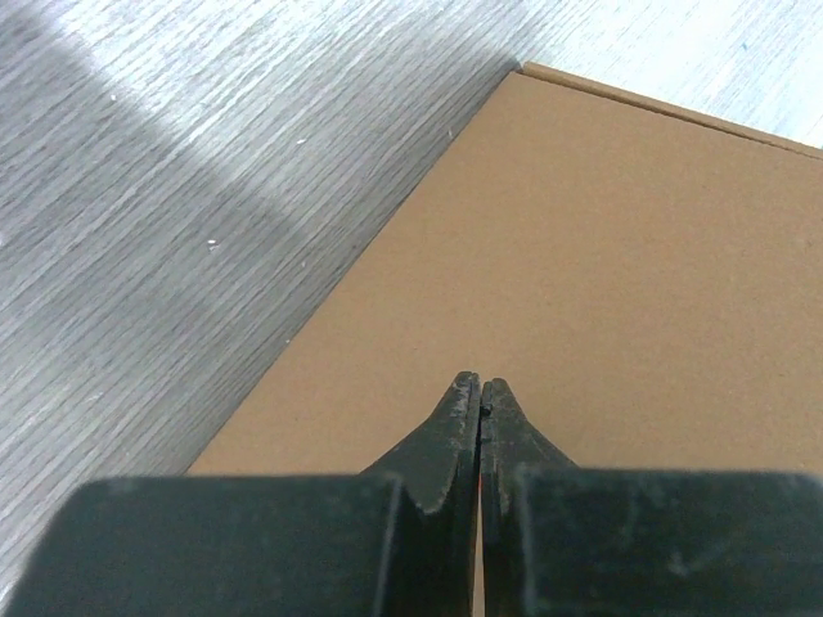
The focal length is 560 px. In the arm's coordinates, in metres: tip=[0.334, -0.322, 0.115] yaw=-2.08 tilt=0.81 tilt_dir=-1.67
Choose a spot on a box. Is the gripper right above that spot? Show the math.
Box: pixel (741, 302)
Where the gripper would land: (303, 259)
Gap right in the image ≈ 0.072 m
Gap up in the image ≈ 0.009 m, ignoring height (the point only appears below the landing spot because of the viewpoint)
Image right, in the arm's axes = (cos(yaw), sin(yaw)) = (cos(-2.08), sin(-2.08)) = (-0.487, -0.873)
Image up, in the arm's axes = (-sin(yaw), cos(yaw)) = (0.873, -0.487)
Move = gap right × image right + gap up × image up = 0.072 × (-0.487, -0.873) + 0.009 × (0.873, -0.487) = (-0.027, -0.067) m
New position = tip + move = (0.334, -0.322) + (-0.027, -0.067) = (0.307, -0.389) m
Length of the move = √((-0.027)² + (-0.067)²) = 0.072 m
Lined up (within 0.02 m)? 0.072 ≥ 0.02, so no
